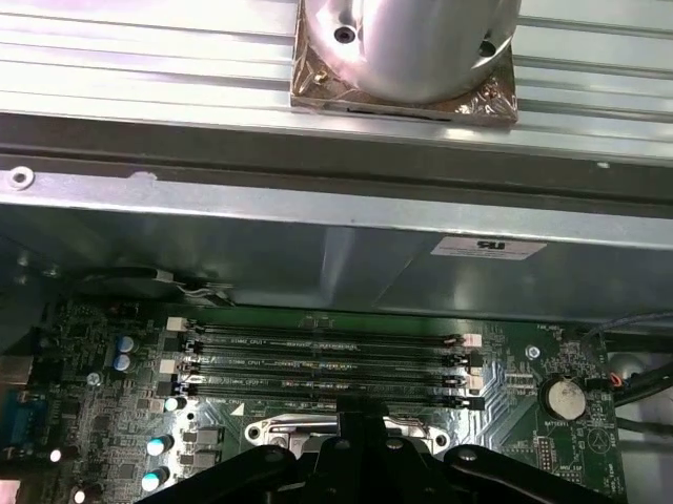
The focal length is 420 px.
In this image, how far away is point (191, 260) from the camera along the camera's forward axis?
0.535ft

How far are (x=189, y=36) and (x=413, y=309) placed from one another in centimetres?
25.7

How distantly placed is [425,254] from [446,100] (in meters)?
0.20

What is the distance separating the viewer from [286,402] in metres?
0.21

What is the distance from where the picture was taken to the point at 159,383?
195 millimetres

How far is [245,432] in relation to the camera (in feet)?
0.68

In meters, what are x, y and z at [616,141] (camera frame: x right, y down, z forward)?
(0.206, -0.086, 0.303)

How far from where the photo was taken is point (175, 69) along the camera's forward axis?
0.29 m

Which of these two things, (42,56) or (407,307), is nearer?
(407,307)

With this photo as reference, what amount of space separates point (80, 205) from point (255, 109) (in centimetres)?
22.5

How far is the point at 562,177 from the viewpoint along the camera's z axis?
0.283ft

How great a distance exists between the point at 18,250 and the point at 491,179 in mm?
160

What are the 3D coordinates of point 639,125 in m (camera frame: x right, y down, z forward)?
(0.228, -0.099, 0.309)

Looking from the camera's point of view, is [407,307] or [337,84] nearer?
[407,307]

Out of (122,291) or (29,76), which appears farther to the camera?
(29,76)

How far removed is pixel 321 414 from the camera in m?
0.21

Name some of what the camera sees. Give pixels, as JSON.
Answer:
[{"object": "case wall", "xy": [315, 252]}]

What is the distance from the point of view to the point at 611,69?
321 millimetres
